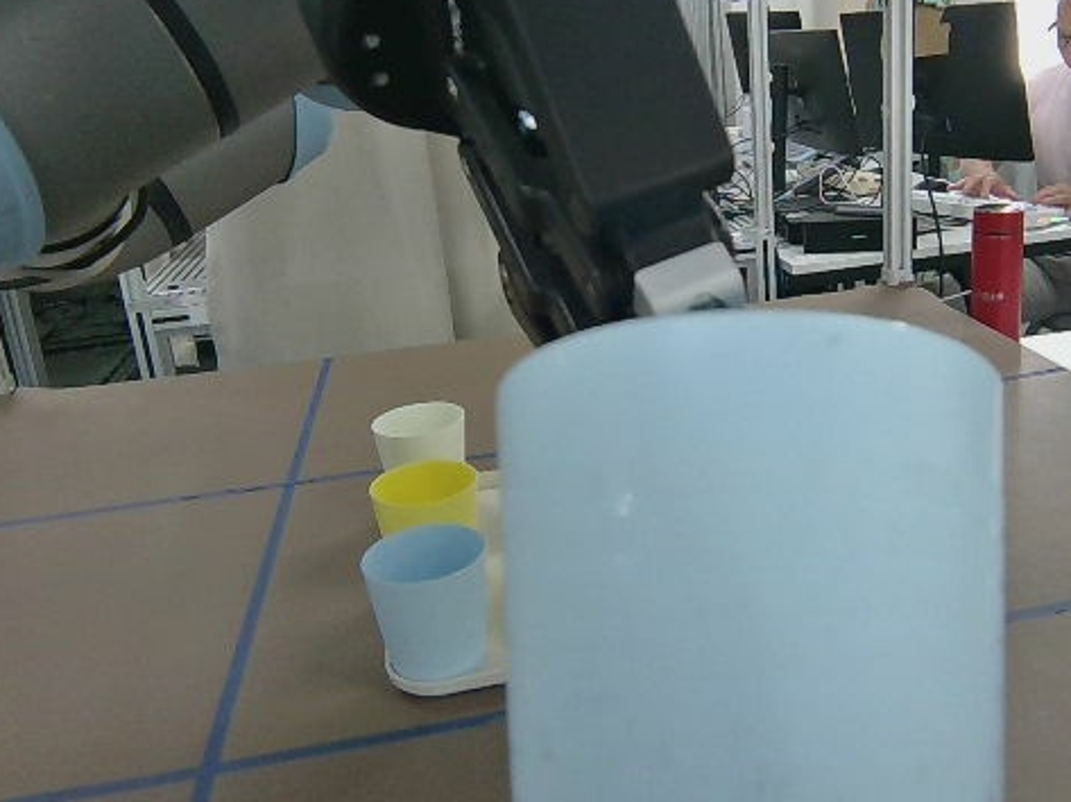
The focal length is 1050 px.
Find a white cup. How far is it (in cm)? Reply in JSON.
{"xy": [417, 431], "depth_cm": 90.2}
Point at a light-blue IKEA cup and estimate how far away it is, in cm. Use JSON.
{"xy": [755, 499], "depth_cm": 14.0}
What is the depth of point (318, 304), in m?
1.914
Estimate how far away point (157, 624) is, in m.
0.758
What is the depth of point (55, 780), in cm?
60.2
